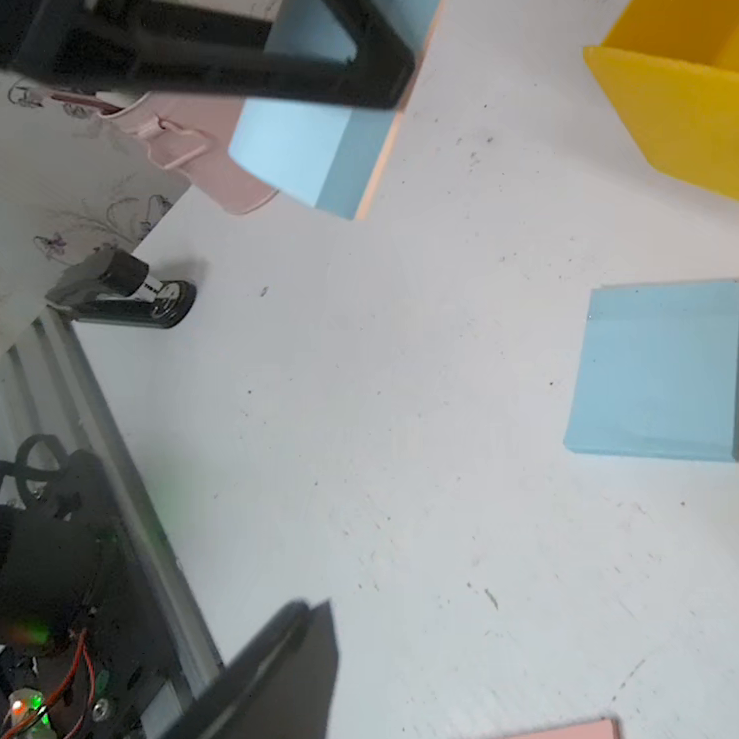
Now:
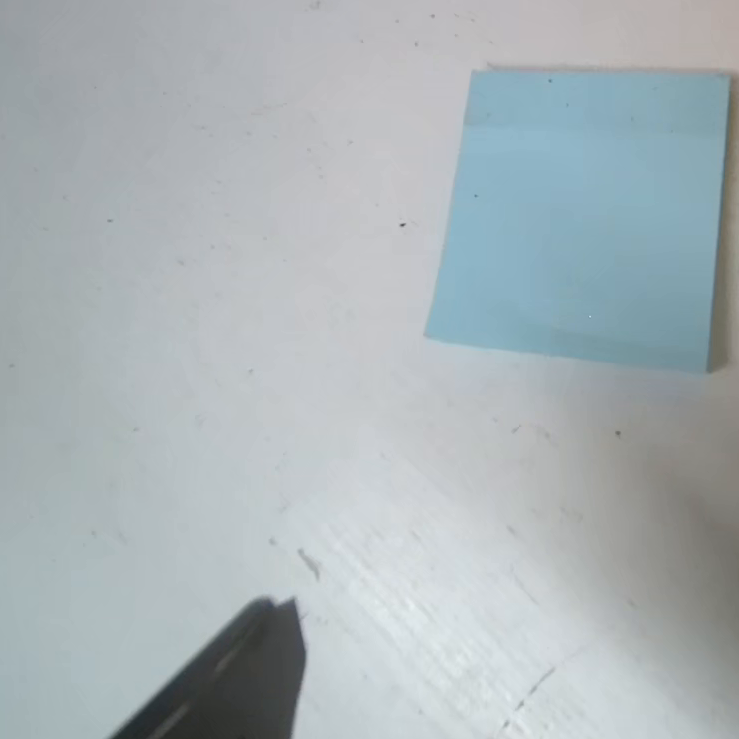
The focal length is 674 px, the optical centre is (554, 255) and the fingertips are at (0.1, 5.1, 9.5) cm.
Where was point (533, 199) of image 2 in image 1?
[628, 360]
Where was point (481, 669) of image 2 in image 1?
[598, 662]
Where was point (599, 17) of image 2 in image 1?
[665, 254]
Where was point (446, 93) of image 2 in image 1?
[577, 304]
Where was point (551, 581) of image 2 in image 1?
[642, 602]
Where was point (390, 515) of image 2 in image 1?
[541, 564]
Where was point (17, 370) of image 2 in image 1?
[319, 486]
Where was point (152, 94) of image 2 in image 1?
[407, 317]
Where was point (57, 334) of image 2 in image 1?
[344, 463]
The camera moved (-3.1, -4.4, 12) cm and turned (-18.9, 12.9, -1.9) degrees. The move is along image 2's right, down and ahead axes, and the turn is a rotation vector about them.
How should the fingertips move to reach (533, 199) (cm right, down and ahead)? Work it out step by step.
Match in image 1: (628, 360)
Lens distortion: small, but non-square pixels can throw off triangulation
Depth by eye ≈ 19.5 cm
Right of the camera = (x − centre x) × depth ÷ focal length = (533 − 554) × 19.5 ÷ 674 = -0.6 cm
Down from the camera = (y − centre y) × depth ÷ focal length = (199 − 255) × 19.5 ÷ 674 = -1.6 cm
From the fingertips = (right, down, depth) − fingertips = (-0.6, -1.6, 19.5) − (0.1, 5.1, 9.5) = (-0.7, -6.7, 10.0) cm
Between the fingers? no
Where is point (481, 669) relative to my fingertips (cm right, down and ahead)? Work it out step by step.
Match in image 1: (598, 662)
Lens distortion: small
Without the rotation = (598, 662) rotated by (18.9, -12.9, 1.9) degrees = (439, 402)
Shift in y = 402 − 669 = -267 px
Pixels from centre = 402 − 255 = 147 px
Depth = (focal length × move down − pixels from centre × move ahead) ÷ shift = (674 × (-4.4) − 147 × 12) ÷ (-267) = (-2965.6 − 1764) ÷ (-267) = -4729.6 ÷ (-267) = 17.7 cm
Right of the camera ≈ -1.9 cm
Down from the camera ≈ 10.2 cm
From the fingertips = (right, down, depth) − fingertips = (-1.9, 10.2, 17.7) − (0.1, 5.1, 9.5) = (-2.0, 5.1, 8.2) cm
Between the fingers? no
